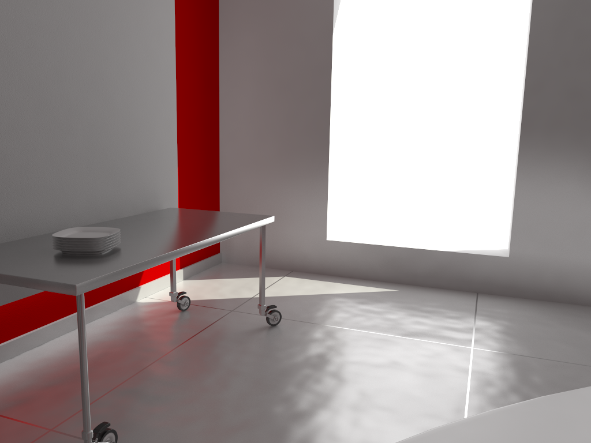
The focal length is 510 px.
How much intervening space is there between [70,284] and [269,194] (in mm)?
2861

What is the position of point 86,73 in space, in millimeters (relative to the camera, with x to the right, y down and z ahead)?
(-1042, -740, 2557)

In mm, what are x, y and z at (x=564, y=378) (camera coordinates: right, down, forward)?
(1315, 770, 2505)

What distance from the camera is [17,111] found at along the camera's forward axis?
2.20m

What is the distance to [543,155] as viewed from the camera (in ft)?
11.7

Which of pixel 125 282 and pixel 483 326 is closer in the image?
pixel 483 326

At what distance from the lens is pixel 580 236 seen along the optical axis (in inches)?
141

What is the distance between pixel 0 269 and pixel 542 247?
3371mm

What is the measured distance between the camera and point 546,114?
3.53 m

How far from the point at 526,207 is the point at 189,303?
246 cm

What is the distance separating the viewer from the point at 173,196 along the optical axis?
3.35 metres

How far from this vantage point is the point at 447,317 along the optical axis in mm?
3329

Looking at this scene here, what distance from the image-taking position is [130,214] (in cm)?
296

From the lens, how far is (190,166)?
13.3ft

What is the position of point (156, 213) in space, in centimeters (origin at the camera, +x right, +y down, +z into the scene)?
(-81, -5, 298)

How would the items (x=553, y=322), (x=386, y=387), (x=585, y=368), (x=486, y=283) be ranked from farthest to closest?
(x=486, y=283), (x=553, y=322), (x=585, y=368), (x=386, y=387)

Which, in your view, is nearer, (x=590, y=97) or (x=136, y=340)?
(x=136, y=340)

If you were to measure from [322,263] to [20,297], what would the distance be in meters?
2.47

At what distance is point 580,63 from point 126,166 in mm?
3003

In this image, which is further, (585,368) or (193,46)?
(193,46)

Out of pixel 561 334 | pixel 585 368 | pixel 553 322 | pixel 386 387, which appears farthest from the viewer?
pixel 553 322

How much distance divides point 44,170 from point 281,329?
156 cm

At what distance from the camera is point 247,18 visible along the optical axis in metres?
4.20
